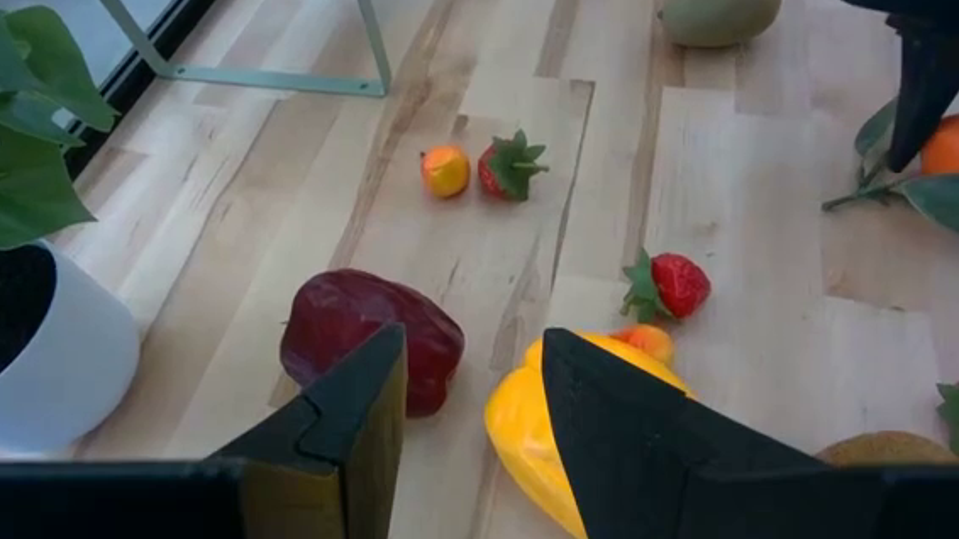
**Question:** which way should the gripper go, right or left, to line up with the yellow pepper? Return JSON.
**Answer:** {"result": "right"}

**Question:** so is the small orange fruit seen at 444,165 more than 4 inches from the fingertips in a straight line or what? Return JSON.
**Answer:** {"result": true}

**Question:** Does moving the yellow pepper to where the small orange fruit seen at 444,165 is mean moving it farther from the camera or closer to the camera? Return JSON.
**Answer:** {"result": "farther"}

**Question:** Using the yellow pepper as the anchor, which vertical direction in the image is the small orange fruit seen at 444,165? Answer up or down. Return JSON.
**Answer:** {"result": "up"}

